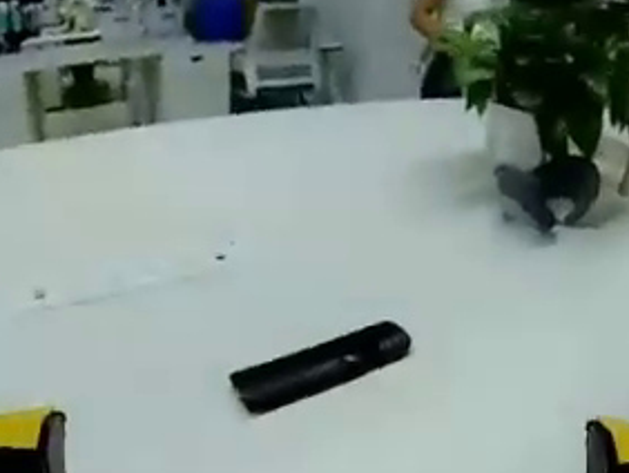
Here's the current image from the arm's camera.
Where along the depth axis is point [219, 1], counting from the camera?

Approx. 2.543 m

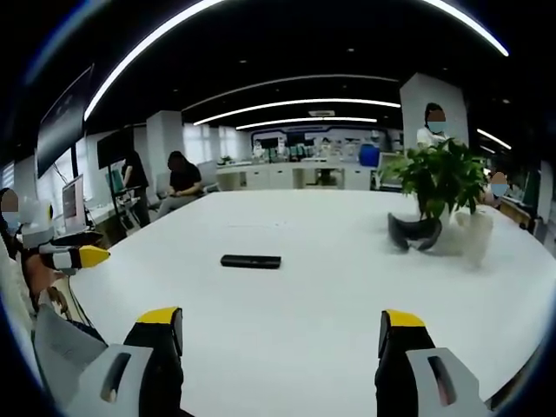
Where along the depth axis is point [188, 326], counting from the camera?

Approx. 0.257 m

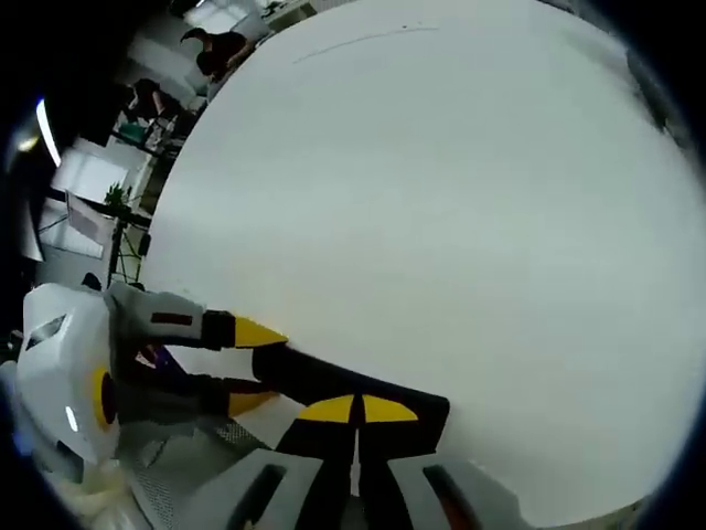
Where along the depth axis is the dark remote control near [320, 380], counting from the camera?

Approx. 0.148 m

